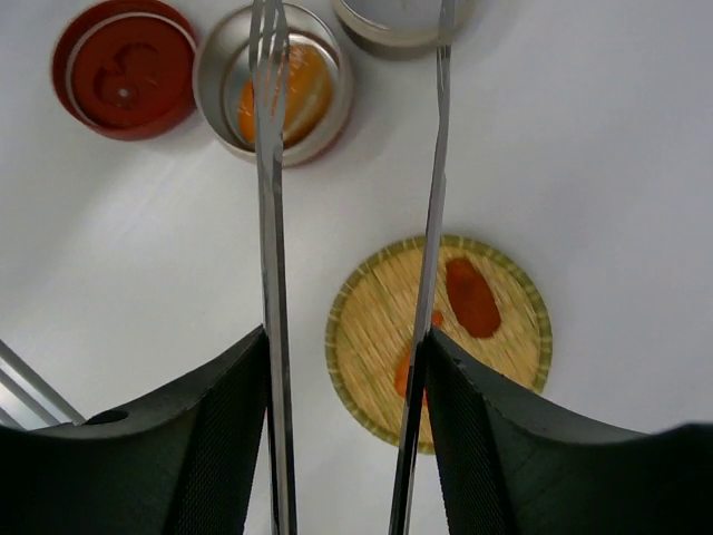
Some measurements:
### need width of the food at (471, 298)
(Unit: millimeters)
33

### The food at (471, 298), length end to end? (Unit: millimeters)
66

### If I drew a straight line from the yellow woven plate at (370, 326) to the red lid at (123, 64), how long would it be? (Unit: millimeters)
294

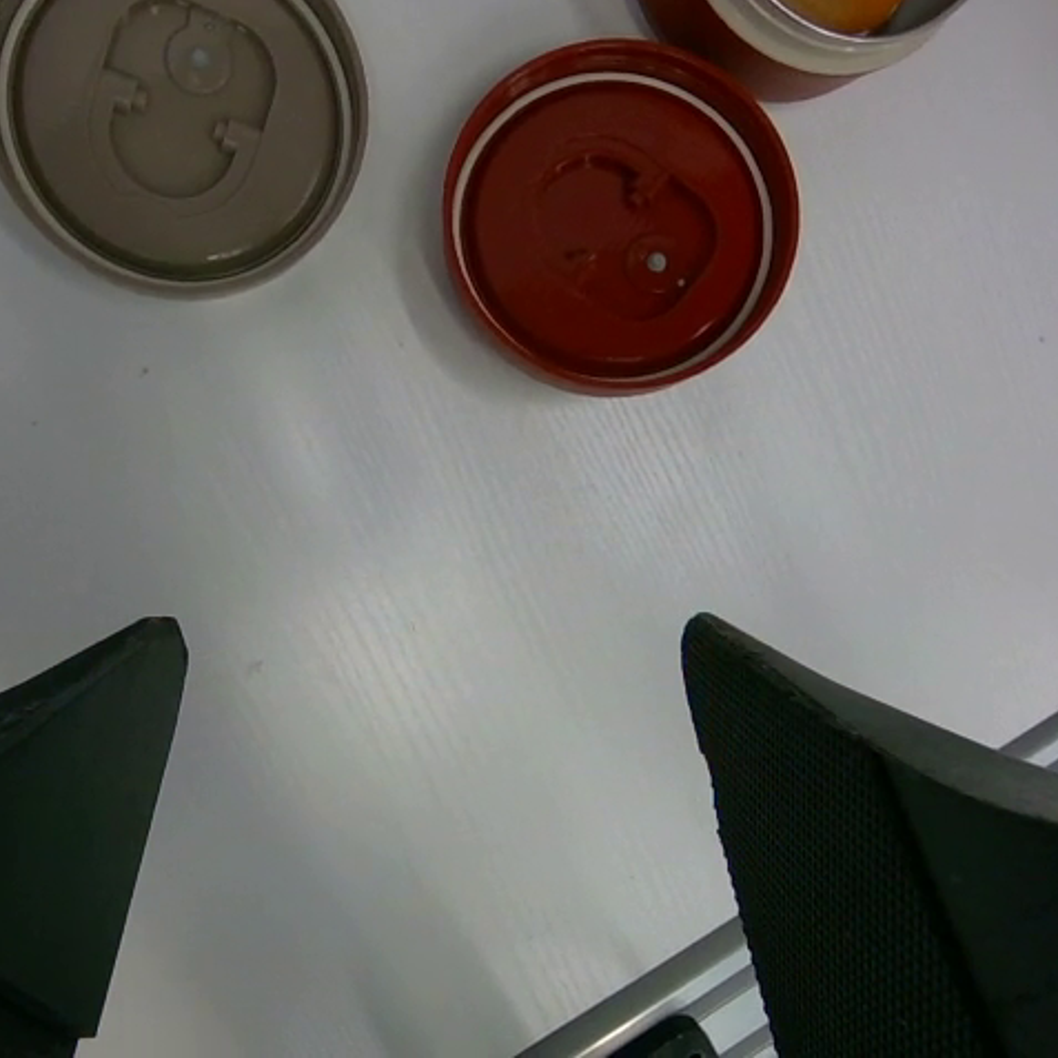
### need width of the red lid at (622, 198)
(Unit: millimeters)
116

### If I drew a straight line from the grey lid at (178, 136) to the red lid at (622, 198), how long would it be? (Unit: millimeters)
147

